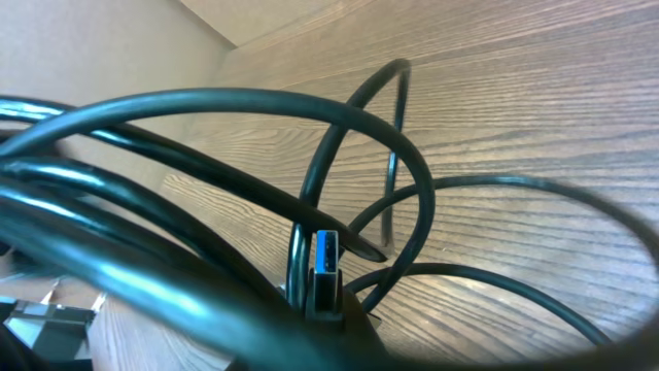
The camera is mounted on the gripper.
> Is the surface at (515, 29) more remote from the camera than the surface at (95, 47)? Write 1 for yes and 0 for no.
0
> So is the surface at (316, 45) further from the camera than 28 cm, would you say? Write 1 for yes and 0 for no.
1
> Tell which is farther away: the surface at (576, 244) or the surface at (532, 82).
the surface at (532, 82)
> i need the depth for the surface at (477, 27)
Give it in centimetres.
approximately 33.2 cm
